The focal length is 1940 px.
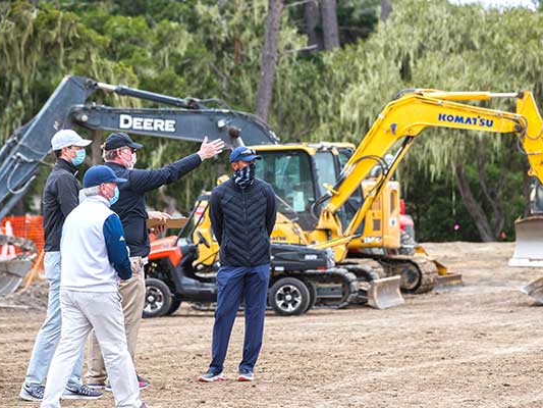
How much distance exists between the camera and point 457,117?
96.6 ft

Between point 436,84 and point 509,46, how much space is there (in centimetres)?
258

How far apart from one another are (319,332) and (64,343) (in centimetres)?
1034

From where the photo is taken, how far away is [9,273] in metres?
31.5

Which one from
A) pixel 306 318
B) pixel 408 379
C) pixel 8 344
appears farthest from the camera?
pixel 306 318

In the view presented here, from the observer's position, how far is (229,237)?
16.1 m

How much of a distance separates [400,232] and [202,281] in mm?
7002

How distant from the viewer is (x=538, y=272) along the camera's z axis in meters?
40.7

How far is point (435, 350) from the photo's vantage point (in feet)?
64.5

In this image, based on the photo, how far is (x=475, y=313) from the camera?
26970 mm

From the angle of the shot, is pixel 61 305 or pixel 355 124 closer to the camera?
pixel 61 305

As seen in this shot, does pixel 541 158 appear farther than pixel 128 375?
Yes

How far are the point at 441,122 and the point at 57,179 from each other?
15408mm

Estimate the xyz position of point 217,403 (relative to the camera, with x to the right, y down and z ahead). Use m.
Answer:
(-0.40, 1.47, 14.36)

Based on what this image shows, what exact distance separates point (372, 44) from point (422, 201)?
1426cm

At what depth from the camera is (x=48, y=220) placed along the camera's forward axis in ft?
48.8

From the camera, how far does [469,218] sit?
6832 cm

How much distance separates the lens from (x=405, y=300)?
3146 centimetres

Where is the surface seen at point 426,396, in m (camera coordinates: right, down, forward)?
(1.18, 1.46, 14.77)

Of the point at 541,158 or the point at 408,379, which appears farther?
the point at 541,158

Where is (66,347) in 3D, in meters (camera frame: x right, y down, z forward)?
(-1.36, 0.95, 12.92)

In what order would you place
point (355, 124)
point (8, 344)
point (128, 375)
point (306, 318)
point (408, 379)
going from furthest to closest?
point (355, 124) > point (306, 318) > point (8, 344) > point (408, 379) > point (128, 375)

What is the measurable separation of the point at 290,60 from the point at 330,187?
2836 centimetres
